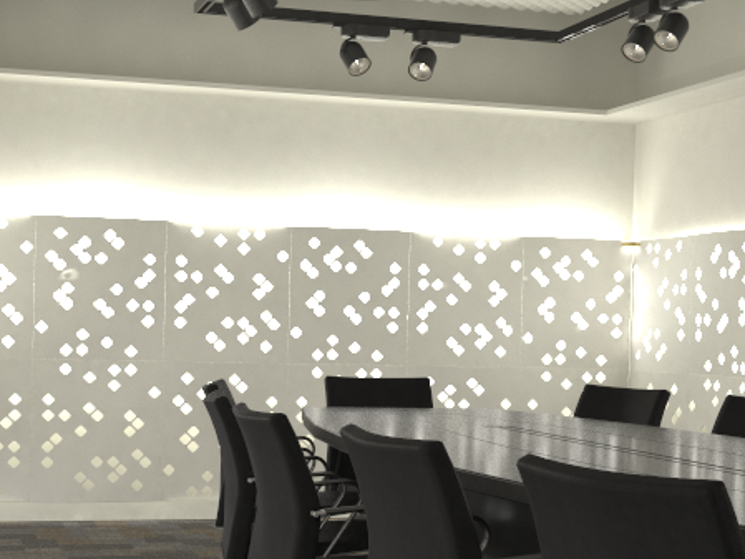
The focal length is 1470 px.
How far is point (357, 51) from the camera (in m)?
5.416
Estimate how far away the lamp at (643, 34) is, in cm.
503.6
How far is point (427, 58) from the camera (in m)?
5.507
